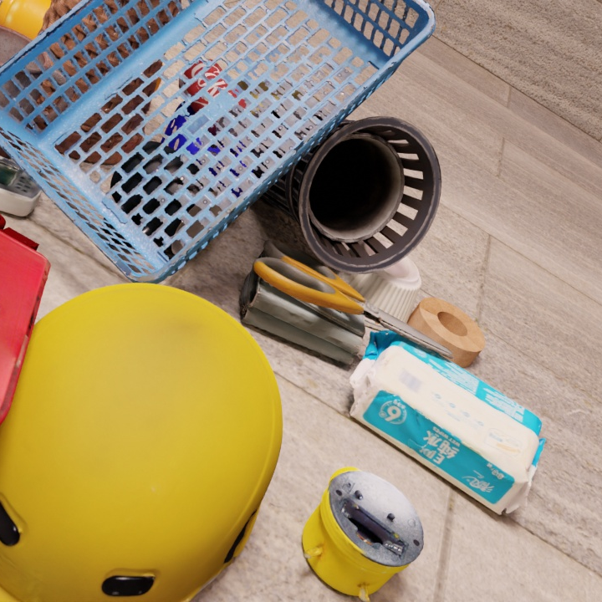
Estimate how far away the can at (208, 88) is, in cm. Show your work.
Opposite edges: (185, 70), (237, 115)
Real span: about 7.7 cm
Span in pixels = sqrt((237 - 185)^2 + (115 - 70)^2) = 69 px
Focal length: about 770 px
Distance from the camera = focal length * real span / span in pixels = 770 * 7.7 / 69 = 85.9 cm
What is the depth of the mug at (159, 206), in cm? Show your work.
Opposite edges: (131, 156), (203, 229)
Real span: about 10.4 cm
Span in pixels = sqrt((203 - 131)^2 + (229 - 156)^2) = 103 px
Distance from the camera = focal length * real span / span in pixels = 770 * 10.4 / 103 = 77.7 cm
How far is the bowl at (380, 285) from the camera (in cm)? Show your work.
Opposite edges: (338, 274), (420, 274)
Real span: about 9.6 cm
Span in pixels = 420 - 338 = 82 px
Distance from the camera = focal length * real span / span in pixels = 770 * 9.6 / 82 = 90.1 cm
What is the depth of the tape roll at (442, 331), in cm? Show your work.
Opposite edges: (418, 303), (479, 354)
Real span: about 9.6 cm
Span in pixels = sqrt((479 - 418)^2 + (354 - 303)^2) = 80 px
Distance from the camera = focal length * real span / span in pixels = 770 * 9.6 / 80 = 92.4 cm
